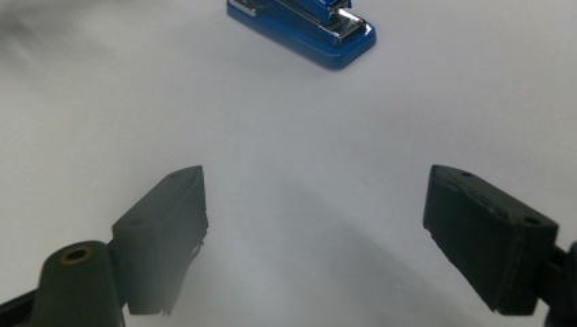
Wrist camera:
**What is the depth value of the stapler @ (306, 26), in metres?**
0.212

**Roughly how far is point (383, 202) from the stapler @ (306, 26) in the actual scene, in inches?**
5.4

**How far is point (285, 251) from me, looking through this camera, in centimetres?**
14.3

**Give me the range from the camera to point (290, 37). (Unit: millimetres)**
217

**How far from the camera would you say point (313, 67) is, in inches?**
8.3

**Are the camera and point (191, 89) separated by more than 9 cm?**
yes

